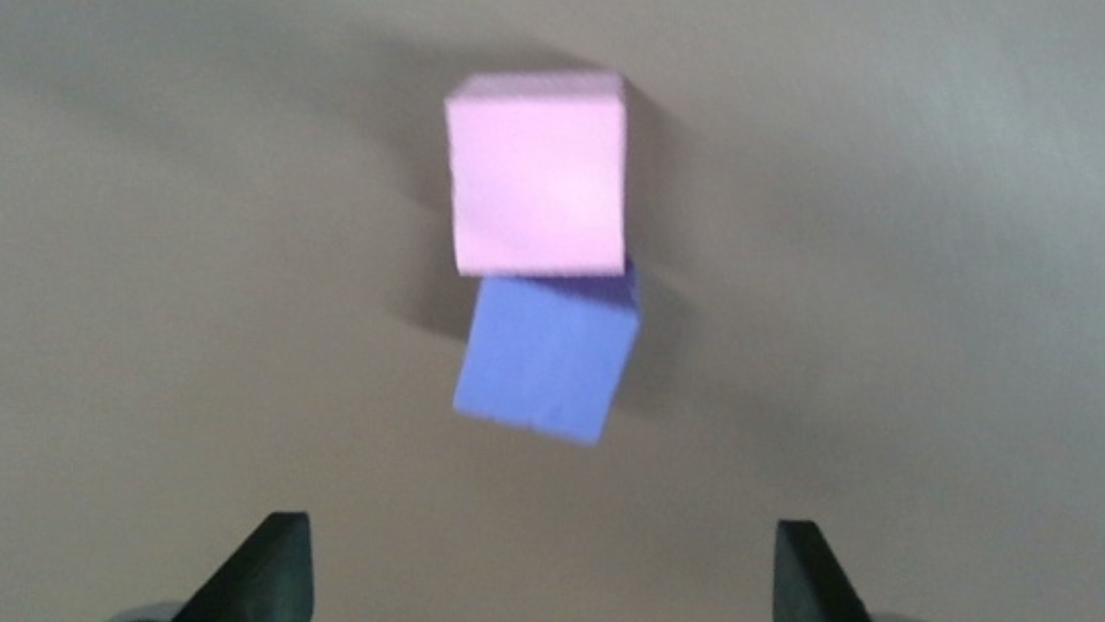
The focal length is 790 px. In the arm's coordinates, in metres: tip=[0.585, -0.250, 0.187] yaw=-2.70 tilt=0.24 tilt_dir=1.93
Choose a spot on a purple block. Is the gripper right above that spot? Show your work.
Purple block: pixel (549, 352)
Spot straight below the gripper: (571, 313)
Gap right in the image: about -0.009 m
Gap up in the image: about -0.016 m
Image right, in the arm's axes = (cos(yaw), sin(yaw)) = (cos(-2.70), sin(-2.70)) = (-0.904, -0.427)
Image up, in the arm's axes = (-sin(yaw), cos(yaw)) = (0.427, -0.904)
Move = gap right * image right + gap up * image up = -0.009 * (-0.904, -0.427) + (-0.016) * (0.427, -0.904) = (0.001, 0.018) m
Goal = tip + move = (0.585, -0.250) + (0.001, 0.018) = (0.586, -0.232) m
Length of the move = sqrt(0.001^2 + 0.018^2) = 0.018 m
Lined up (within 0.02 m)? 0.018 < 0.02, so yes
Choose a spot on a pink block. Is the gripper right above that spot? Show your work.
Pink block: pixel (535, 139)
Spot straight below the gripper: (571, 313)
Gap right in the image: about -0.010 m
Gap up in the image: about 0.066 m
Image right, in the arm's axes = (cos(yaw), sin(yaw)) = (cos(-2.70), sin(-2.70)) = (-0.904, -0.427)
Image up, in the arm's axes = (-sin(yaw), cos(yaw)) = (0.427, -0.904)
Move = gap right * image right + gap up * image up = -0.010 * (-0.904, -0.427) + 0.066 * (0.427, -0.904) = (0.037, -0.055) m
Goal = tip + move = (0.585, -0.250) + (0.037, -0.055) = (0.622, -0.305) m
Length of the move = sqrt(0.037^2 + (-0.055)^2) = 0.066 m
Lined up (within 0.02 m)? 0.066 >= 0.02, so no
